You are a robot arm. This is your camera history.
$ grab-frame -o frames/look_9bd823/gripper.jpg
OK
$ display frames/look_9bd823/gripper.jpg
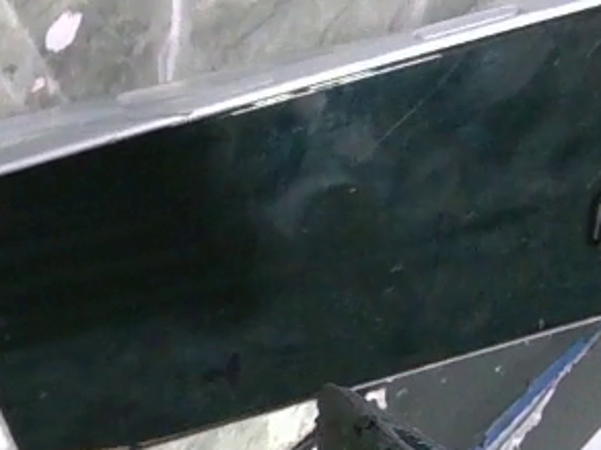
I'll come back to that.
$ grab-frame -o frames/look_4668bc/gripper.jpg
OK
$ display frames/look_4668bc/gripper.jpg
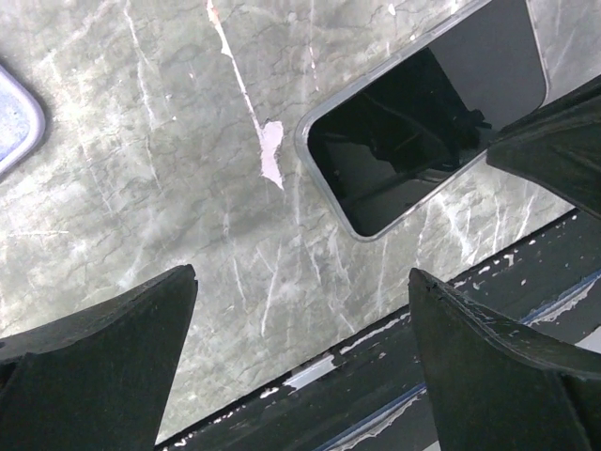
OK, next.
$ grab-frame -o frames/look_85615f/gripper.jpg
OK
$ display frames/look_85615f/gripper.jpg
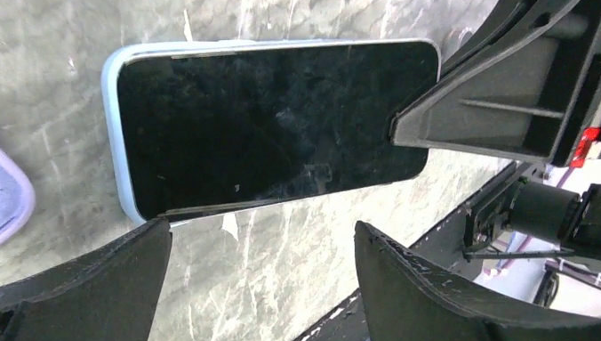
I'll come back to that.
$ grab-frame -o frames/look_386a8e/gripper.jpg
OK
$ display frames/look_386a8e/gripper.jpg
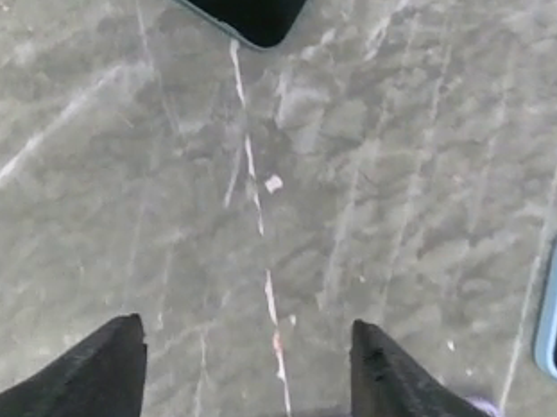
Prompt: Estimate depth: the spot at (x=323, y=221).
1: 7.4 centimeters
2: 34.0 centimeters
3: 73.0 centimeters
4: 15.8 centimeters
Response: 2

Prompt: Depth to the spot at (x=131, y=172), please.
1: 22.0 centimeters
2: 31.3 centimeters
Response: 2

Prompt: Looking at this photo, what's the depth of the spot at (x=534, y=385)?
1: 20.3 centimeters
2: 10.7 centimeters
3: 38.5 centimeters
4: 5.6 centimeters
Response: 3

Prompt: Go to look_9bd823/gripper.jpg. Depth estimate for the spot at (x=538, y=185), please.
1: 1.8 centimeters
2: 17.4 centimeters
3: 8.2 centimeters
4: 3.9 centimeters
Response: 2

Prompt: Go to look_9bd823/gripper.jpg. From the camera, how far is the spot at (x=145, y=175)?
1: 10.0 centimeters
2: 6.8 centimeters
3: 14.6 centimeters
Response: 3

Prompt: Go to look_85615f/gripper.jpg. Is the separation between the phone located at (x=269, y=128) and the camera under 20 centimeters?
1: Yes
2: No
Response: 1

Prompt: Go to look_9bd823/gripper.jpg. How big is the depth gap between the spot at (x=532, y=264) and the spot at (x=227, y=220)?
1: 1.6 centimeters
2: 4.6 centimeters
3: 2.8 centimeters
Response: 3

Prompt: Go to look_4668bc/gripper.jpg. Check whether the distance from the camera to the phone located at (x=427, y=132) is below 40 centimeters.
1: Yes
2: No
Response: 1

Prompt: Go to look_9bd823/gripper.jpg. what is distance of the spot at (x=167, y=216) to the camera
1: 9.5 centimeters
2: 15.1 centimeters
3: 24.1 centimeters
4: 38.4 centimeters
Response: 2

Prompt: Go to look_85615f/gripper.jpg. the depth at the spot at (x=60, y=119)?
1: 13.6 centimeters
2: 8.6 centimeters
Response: 1

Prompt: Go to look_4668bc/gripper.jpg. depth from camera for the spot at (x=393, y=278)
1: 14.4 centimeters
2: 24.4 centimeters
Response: 2

